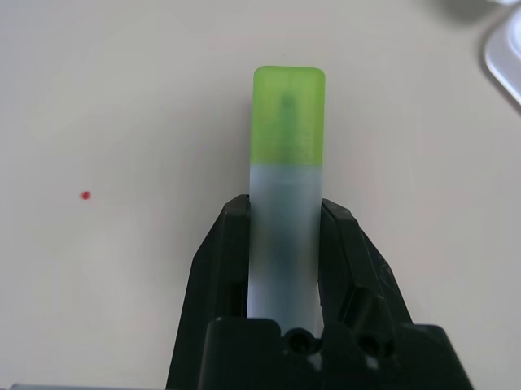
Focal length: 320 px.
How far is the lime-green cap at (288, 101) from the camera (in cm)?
10.9
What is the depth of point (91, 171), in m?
0.153
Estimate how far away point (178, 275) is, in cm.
14.2
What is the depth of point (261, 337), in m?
0.060
